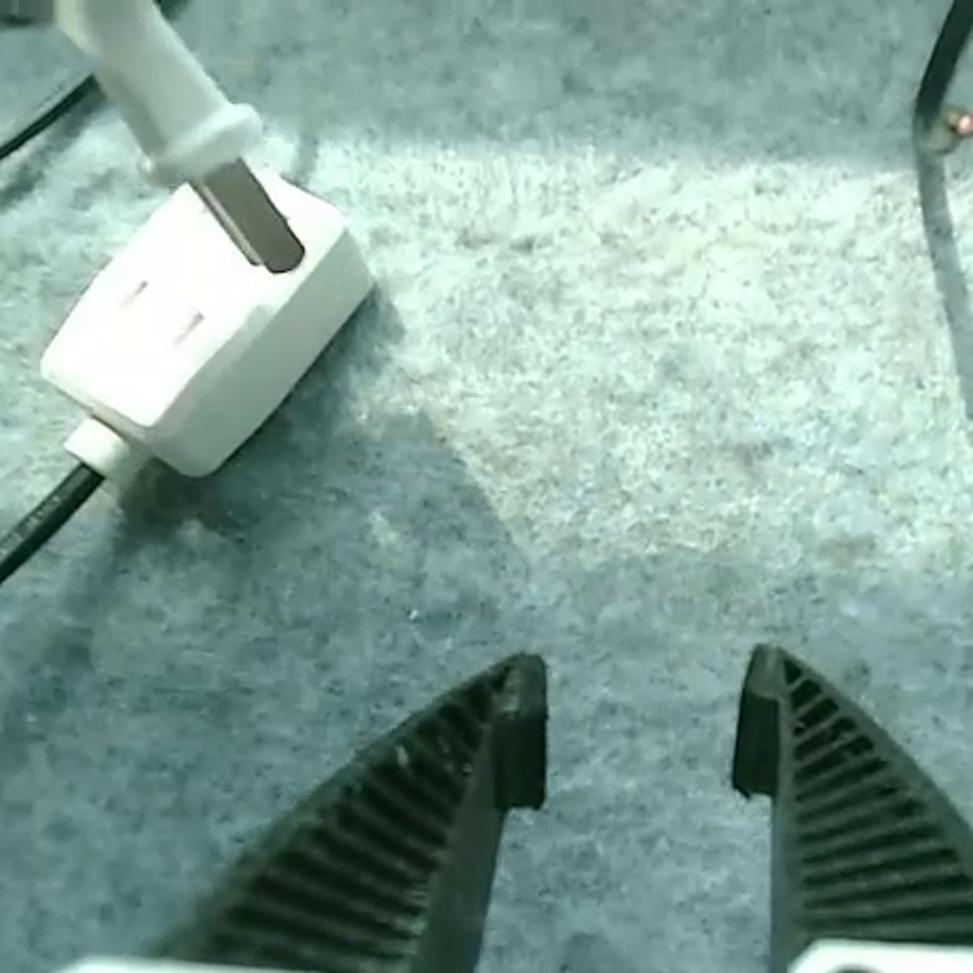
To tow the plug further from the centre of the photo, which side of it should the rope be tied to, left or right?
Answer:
left
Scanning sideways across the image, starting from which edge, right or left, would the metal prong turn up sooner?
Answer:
left
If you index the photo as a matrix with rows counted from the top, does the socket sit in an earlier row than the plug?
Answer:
no
